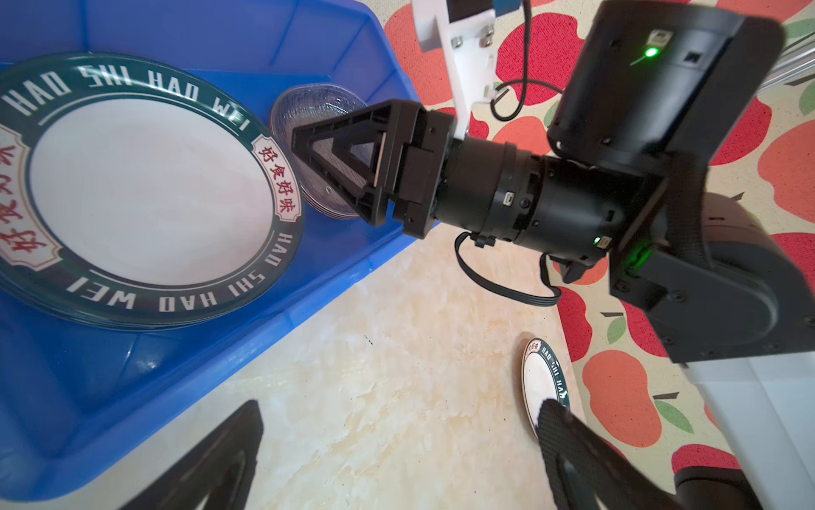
1. In this photo, is the lettered plate seen at column 151, row 204 on the right or the left side of the gripper?
left
2. To steer the gripper away from the lettered plate seen at column 151, row 204, which vertical direction in the image is correct?
down
3. Give the horizontal direction the blue bin seen at column 94, row 386 has to move in to be centred in the image.
right
4. For reaching the lettered plate seen at column 151, row 204, does the blue bin seen at column 94, row 386 go up or down in the picture?
up
